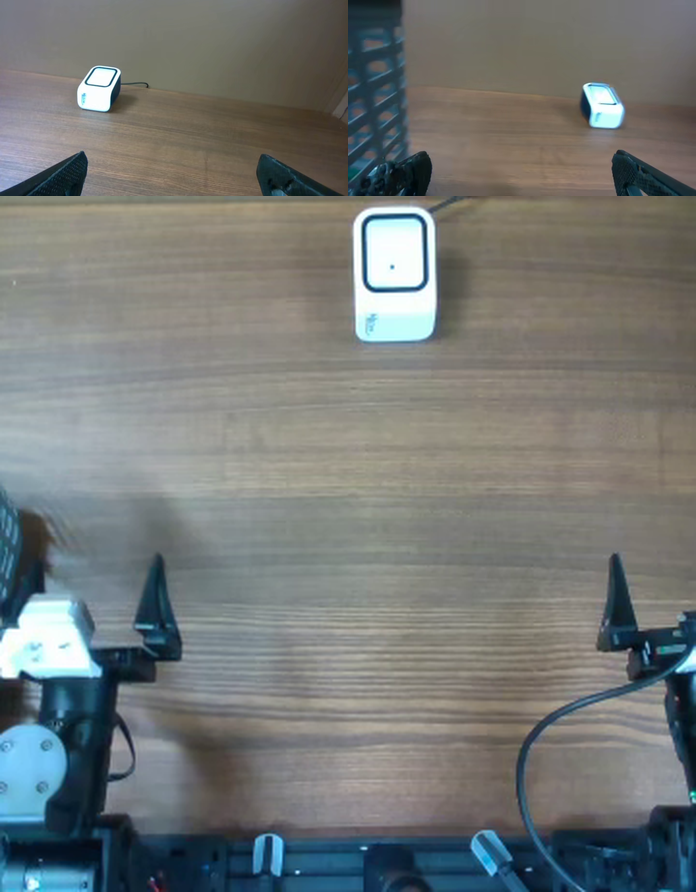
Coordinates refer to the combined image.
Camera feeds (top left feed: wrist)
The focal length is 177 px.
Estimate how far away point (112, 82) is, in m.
0.48
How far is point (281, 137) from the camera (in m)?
0.45
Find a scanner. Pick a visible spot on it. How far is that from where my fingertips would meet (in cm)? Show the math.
Where the fingertips would meet: pixel (172, 162), depth ≈ 9.5 cm
Scanner: pixel (99, 88), depth ≈ 45.5 cm
Forward = object depth - fingertip depth = 45.5 - 9.5 = 36.0 cm
Right of the fingertips ≈ -18.9 cm
Down from the fingertips ≈ -5.8 cm
Total distance = √(forward² + right² + down²) = √(36.0² + (-18.9)² + (-5.8)²) = 41.1 cm
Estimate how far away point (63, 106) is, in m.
0.47
